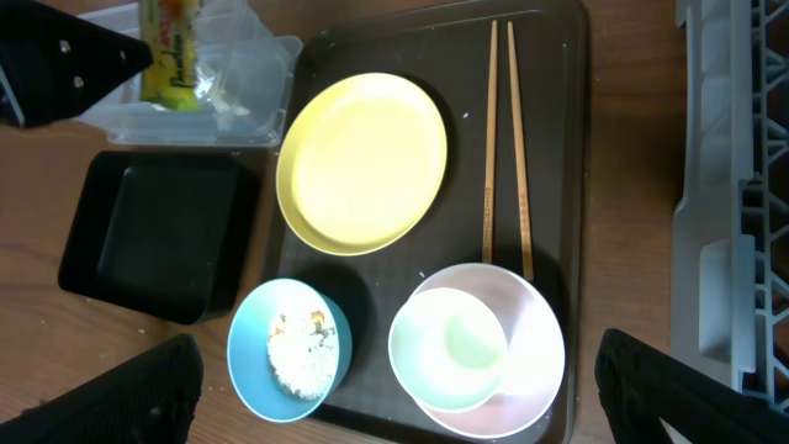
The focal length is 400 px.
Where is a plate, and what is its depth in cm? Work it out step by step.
Position in the image: (363, 156)
Edges: (294, 231), (428, 97)
Size in the image = √((428 − 294)² + (231 − 97)²) = 190 px
Actual size ≈ 18.5 cm
Distance = focal length × actual size / size in the image = 400 × 18.5 / 190 = 38.9 cm
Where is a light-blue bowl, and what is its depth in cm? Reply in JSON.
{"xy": [277, 407], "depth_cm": 35.7}
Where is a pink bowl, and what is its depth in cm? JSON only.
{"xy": [522, 400], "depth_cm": 28.6}
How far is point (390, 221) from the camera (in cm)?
37.9
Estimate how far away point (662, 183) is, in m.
0.30
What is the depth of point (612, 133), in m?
0.32
